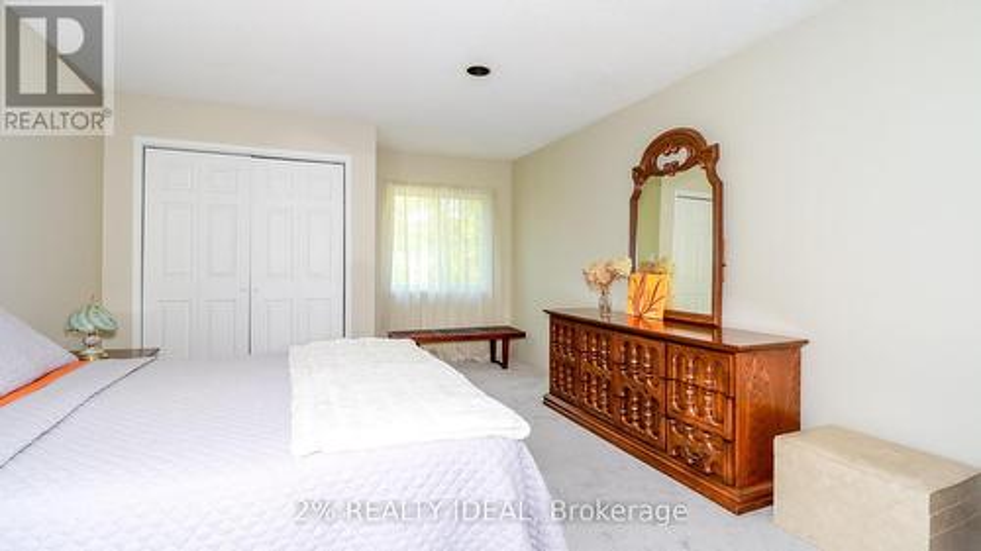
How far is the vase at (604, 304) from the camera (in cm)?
347.1
